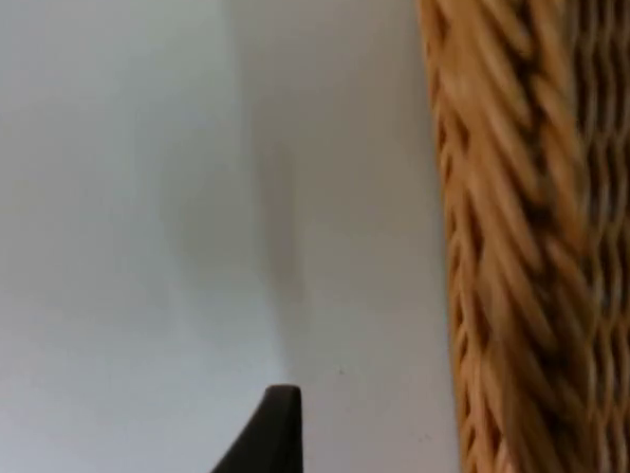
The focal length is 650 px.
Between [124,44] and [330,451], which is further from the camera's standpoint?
[330,451]

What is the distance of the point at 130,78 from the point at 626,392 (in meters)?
0.156

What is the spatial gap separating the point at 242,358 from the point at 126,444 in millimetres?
34

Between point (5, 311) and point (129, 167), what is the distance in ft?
0.140

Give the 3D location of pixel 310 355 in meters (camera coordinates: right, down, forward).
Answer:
(-0.001, 0.031, 0.170)

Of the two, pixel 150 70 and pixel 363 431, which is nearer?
pixel 150 70

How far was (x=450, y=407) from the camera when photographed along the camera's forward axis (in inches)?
7.18

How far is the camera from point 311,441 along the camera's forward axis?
172 mm

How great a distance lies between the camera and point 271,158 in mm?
163

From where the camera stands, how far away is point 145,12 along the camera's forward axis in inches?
5.99

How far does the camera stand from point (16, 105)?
146 millimetres

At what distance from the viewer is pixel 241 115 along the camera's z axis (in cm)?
16.0

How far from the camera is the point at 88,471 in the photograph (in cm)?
15.6

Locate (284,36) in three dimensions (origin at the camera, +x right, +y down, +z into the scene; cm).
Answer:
(-0.7, -4.9, 16.2)

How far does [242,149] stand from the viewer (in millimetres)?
161

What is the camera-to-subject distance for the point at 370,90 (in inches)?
6.64

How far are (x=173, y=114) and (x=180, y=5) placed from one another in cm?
2.5

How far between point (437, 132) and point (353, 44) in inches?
1.21

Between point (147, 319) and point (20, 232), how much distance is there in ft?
0.113

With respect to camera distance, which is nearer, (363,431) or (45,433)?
(45,433)

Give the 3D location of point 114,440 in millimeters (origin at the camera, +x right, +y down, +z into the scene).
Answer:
(-48, 49, 158)
